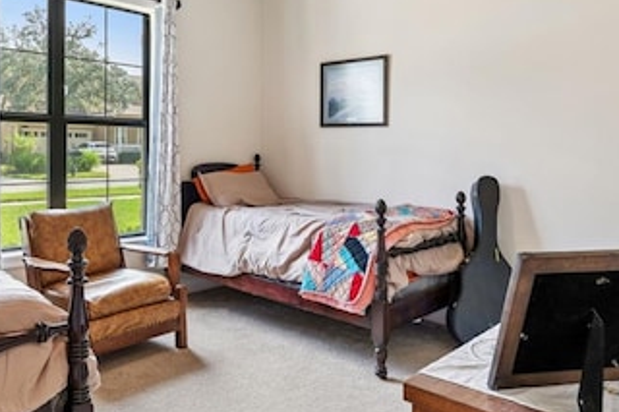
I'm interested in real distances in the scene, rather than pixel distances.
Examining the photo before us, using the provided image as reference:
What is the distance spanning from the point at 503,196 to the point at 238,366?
6.66 feet

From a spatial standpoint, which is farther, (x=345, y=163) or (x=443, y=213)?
(x=345, y=163)

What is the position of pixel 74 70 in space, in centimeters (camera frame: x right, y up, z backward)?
(-176, 101, -380)

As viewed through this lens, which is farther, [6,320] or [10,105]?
[10,105]

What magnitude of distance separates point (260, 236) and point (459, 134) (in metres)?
1.57

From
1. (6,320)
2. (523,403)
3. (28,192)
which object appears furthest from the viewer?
(28,192)

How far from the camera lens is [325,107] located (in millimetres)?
4623

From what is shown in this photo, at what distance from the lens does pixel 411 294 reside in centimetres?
338

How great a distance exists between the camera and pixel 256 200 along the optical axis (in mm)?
4496

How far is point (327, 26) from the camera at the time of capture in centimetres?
457

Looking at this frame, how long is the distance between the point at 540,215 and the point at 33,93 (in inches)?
137

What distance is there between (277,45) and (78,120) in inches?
78.8

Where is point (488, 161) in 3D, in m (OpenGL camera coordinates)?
(1.18, 0.31, -3.78)

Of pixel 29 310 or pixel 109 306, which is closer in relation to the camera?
pixel 29 310

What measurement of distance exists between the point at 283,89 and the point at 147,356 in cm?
272

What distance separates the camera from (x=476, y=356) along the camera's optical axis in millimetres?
1319

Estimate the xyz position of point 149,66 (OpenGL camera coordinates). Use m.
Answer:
(-1.34, 1.17, -4.32)

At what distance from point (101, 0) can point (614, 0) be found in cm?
340

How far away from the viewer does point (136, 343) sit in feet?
10.4

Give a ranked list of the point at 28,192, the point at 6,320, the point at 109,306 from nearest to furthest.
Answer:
the point at 6,320
the point at 109,306
the point at 28,192

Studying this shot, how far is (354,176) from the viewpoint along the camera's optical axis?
4.51 metres

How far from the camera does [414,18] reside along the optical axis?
407 cm

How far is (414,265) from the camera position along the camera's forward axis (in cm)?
331
